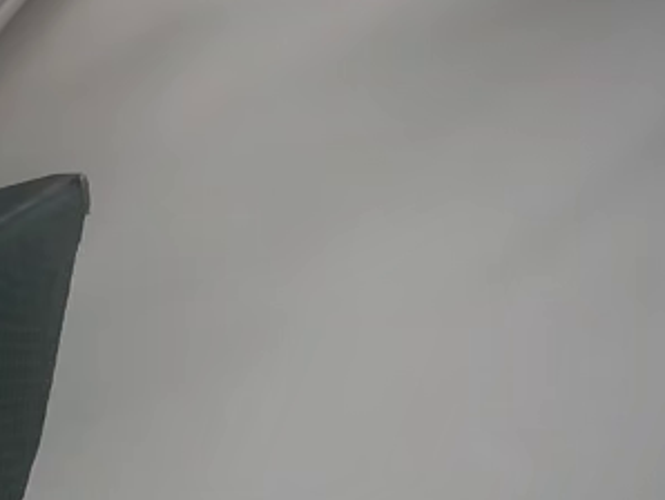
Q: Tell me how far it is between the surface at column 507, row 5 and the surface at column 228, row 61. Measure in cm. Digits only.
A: 11.2
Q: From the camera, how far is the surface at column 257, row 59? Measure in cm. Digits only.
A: 32.3
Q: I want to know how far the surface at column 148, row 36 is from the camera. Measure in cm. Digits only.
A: 32.4
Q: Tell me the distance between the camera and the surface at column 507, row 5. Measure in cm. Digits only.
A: 33.9
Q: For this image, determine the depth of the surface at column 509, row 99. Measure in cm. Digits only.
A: 31.4
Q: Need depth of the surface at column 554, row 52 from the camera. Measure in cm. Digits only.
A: 32.7
